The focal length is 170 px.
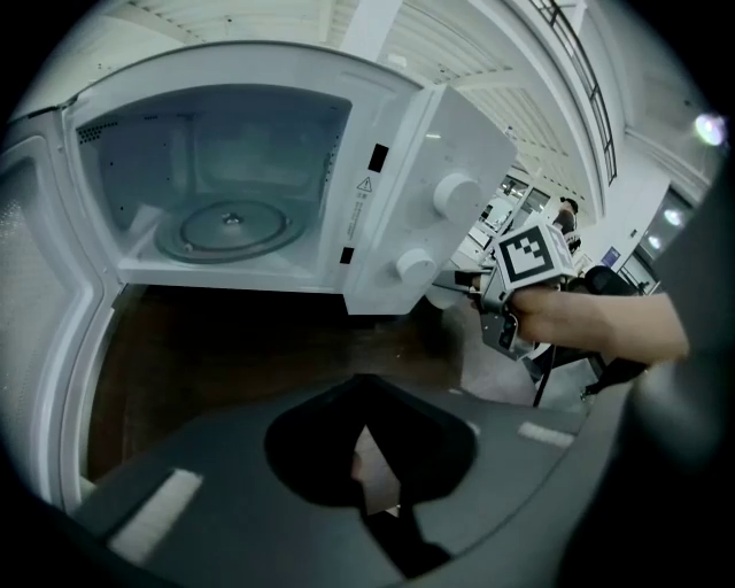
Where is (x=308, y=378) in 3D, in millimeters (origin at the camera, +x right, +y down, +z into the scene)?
(-56, 85, 160)

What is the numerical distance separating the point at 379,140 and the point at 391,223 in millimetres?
67

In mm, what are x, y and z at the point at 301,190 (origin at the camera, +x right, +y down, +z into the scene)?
(-136, -225, 331)

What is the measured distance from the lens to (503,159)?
0.100 meters

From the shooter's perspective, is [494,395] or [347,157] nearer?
[347,157]

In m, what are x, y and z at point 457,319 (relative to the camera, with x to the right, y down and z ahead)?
(0.178, 0.050, 0.307)

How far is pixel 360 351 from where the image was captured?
0.655ft

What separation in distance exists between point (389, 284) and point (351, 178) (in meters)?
0.110

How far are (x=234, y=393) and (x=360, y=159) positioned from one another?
0.753 ft

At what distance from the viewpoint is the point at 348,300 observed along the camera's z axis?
213mm

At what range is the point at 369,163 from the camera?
0.121 metres

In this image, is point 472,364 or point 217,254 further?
point 472,364

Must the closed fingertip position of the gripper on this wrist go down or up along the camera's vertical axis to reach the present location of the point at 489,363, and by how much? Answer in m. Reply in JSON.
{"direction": "down", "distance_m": 0.069}

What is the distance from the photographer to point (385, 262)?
165 mm

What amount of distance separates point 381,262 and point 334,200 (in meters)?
0.071

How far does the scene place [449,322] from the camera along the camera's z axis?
0.294 metres

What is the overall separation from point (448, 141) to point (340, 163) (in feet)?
0.269

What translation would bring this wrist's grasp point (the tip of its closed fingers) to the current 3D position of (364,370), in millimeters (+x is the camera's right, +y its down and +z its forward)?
(-8, 33, 76)

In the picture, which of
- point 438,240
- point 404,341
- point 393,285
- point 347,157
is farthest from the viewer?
point 404,341

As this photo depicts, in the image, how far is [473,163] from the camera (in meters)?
0.103

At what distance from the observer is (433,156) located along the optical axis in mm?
100

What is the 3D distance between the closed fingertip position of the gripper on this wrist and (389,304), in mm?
114

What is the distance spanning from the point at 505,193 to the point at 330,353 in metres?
2.221

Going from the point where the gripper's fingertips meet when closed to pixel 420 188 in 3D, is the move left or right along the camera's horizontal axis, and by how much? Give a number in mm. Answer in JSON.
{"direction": "right", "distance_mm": 35}

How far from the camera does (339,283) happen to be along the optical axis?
21.4 centimetres

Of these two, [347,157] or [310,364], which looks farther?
[310,364]

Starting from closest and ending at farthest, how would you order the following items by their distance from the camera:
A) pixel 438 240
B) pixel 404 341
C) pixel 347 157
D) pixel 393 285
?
pixel 347 157 → pixel 438 240 → pixel 393 285 → pixel 404 341
